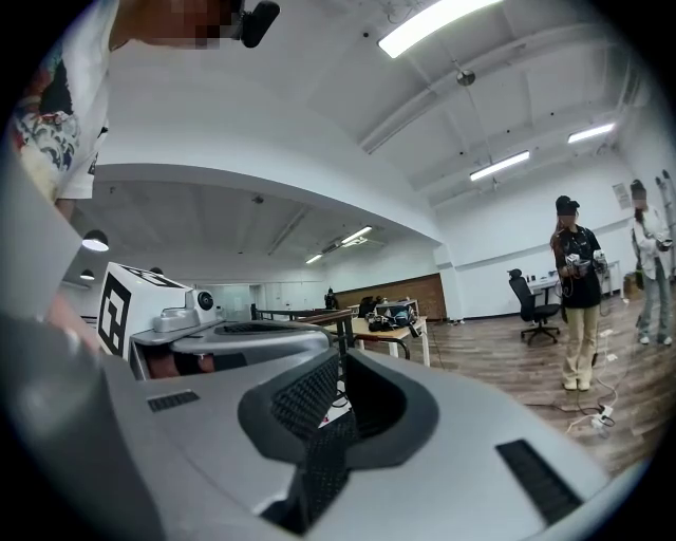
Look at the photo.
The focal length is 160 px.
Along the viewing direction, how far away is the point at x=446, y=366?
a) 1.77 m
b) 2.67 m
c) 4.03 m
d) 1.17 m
a
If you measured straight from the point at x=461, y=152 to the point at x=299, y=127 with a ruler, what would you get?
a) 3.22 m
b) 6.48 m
a
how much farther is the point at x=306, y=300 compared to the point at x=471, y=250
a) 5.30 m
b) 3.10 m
b
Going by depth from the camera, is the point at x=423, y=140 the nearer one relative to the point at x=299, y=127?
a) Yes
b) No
b
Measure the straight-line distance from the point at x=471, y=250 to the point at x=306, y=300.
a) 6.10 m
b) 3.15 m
a
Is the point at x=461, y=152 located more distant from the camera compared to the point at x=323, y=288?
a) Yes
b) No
b
